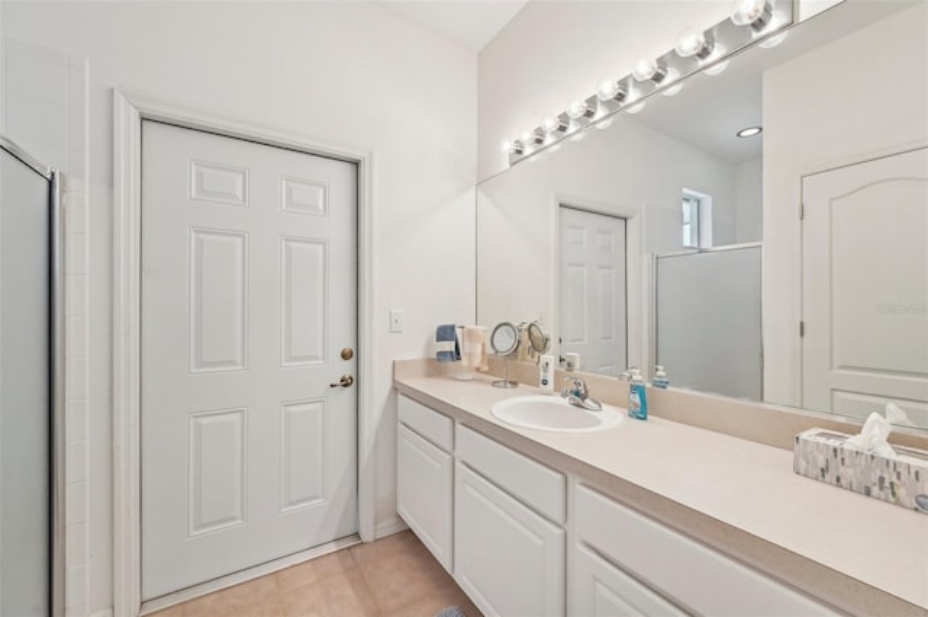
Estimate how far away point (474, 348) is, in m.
2.049
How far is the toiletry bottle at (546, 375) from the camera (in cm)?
174.8
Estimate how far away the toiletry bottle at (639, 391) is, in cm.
136.4
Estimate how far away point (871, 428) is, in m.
0.847
